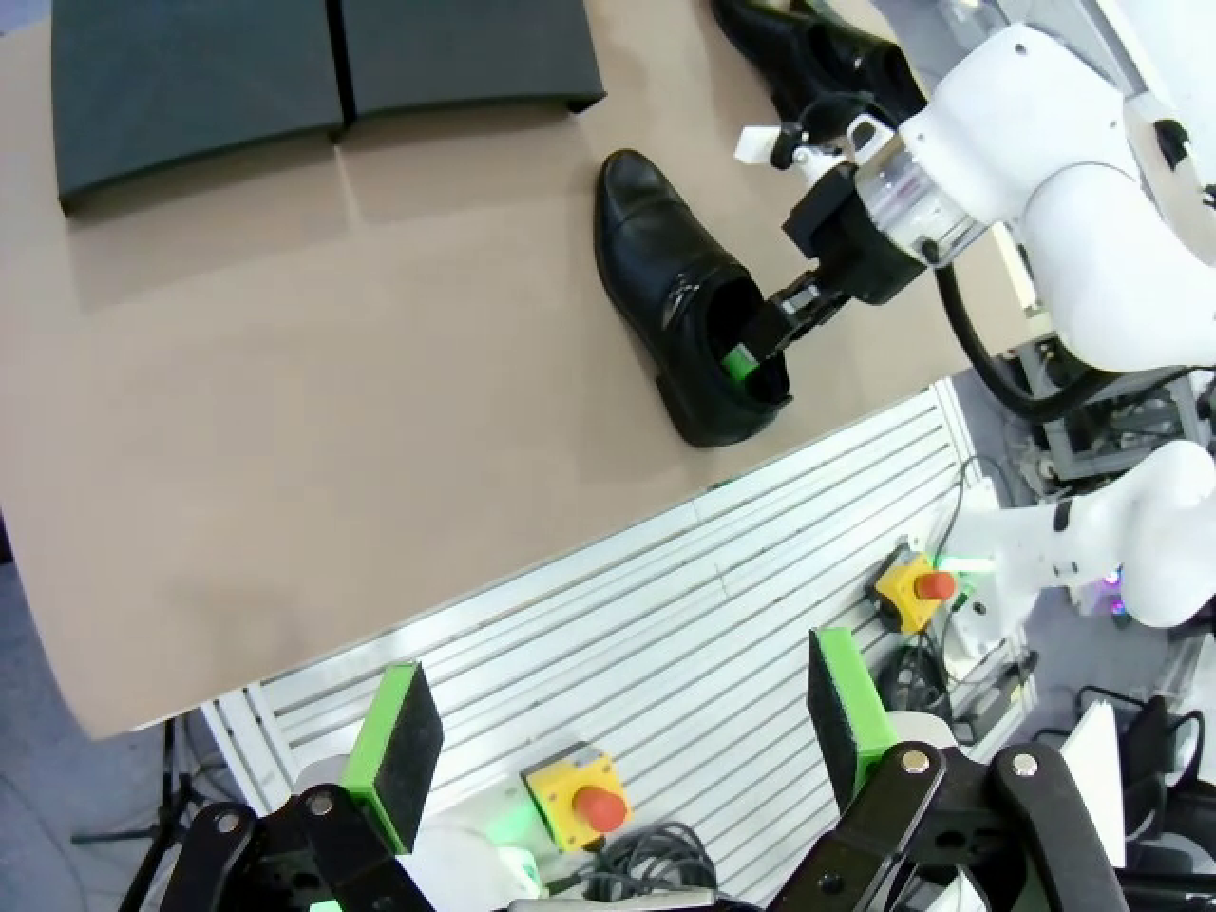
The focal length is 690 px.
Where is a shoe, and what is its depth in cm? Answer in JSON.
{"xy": [686, 295], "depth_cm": 50.9}
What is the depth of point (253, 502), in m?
0.421
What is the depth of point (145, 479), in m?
0.387
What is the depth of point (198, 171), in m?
0.424
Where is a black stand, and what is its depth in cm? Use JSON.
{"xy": [183, 797], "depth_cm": 100.0}
